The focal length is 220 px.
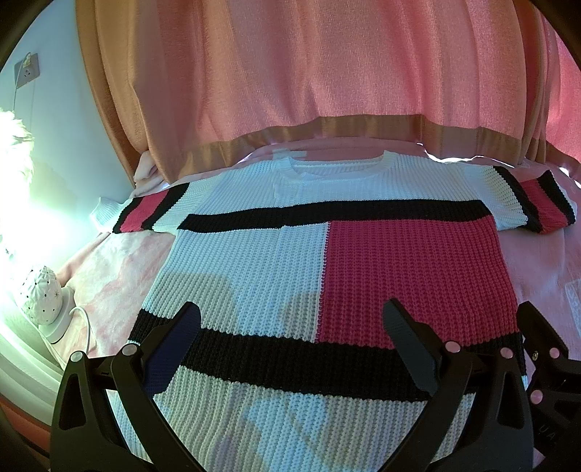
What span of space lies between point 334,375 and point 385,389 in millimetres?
44

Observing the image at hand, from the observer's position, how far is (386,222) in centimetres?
26.5

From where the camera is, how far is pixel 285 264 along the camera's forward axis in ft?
0.832

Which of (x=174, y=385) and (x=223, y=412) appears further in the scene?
(x=174, y=385)

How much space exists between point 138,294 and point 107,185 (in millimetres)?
444

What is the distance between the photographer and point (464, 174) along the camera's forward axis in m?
0.293

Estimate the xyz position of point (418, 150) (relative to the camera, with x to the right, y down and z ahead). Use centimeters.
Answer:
(27.4, -18.5, 39.4)

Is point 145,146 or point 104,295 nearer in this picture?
point 104,295

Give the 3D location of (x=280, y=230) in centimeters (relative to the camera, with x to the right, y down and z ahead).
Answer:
(-1.2, -1.1, 29.7)

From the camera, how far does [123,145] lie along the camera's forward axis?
0.476 m

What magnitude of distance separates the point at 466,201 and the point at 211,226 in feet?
1.286

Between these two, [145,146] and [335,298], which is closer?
[335,298]

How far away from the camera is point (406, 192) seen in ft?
0.981

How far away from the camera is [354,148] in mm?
437

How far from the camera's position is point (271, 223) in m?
0.309

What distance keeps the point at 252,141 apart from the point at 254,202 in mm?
191

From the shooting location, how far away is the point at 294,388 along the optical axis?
0.152 meters
